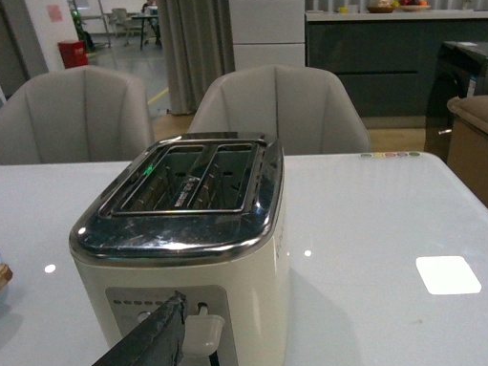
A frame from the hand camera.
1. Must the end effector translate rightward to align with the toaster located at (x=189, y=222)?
no
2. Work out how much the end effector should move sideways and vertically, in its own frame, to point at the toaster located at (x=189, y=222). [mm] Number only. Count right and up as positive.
[-84, -71]
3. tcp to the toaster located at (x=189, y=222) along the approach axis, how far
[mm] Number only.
154
